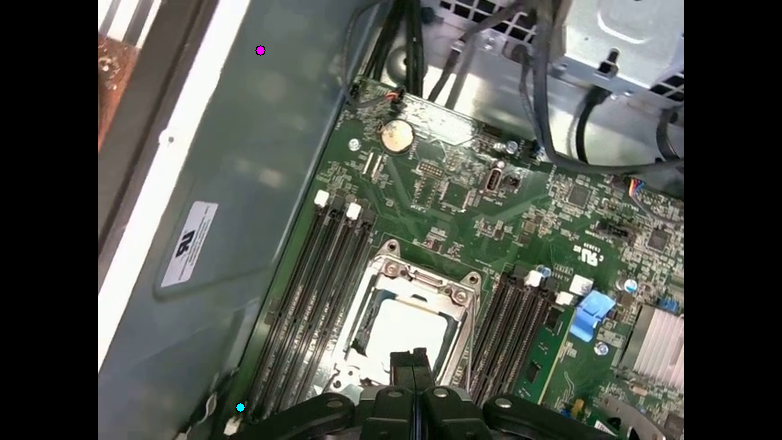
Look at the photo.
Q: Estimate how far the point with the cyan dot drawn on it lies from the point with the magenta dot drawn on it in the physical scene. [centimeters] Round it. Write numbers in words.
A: twenty-one centimetres
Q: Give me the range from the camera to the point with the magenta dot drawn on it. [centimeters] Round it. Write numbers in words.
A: twelve centimetres
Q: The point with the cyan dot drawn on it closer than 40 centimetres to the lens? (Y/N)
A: Y
